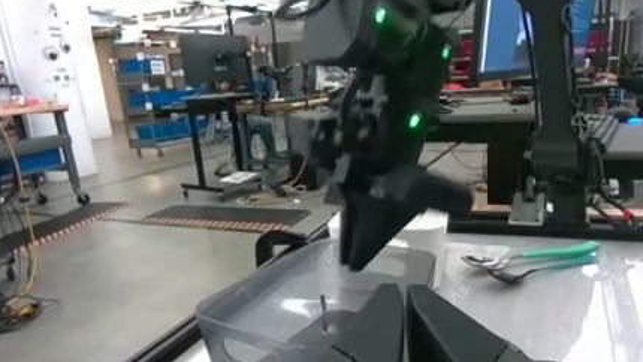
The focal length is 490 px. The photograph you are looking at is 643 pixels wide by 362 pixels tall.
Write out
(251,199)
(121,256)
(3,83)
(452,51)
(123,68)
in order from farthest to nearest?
(123,68) → (3,83) → (251,199) → (121,256) → (452,51)

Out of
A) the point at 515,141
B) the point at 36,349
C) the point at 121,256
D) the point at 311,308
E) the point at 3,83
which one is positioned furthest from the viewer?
the point at 3,83

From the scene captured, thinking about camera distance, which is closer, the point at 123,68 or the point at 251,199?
the point at 251,199

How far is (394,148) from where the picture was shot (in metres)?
0.376

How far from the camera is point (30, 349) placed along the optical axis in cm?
225.0

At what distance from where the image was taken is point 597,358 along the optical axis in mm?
386

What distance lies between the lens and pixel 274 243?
0.722m

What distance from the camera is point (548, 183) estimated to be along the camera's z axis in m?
0.694

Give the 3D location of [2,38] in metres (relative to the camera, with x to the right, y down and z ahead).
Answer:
(-3.258, -1.449, 5.339)

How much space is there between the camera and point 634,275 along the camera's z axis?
1.771ft

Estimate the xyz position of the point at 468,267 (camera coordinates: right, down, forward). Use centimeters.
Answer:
(19.2, 11.2, 61.2)

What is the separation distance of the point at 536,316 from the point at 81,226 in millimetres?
4273

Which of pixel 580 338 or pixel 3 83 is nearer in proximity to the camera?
pixel 580 338

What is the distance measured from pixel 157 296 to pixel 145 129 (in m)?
4.081

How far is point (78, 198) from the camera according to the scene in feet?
15.795

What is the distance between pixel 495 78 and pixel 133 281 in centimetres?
255.4

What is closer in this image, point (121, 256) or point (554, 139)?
point (554, 139)

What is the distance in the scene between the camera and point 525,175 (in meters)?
0.948

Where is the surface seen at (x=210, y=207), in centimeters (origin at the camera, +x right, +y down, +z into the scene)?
(-98.0, 24.1, 439.9)

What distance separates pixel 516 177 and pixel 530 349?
0.675 meters

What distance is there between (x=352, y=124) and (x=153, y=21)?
6418 millimetres

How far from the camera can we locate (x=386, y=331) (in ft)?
0.252

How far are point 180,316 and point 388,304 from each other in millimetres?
2537
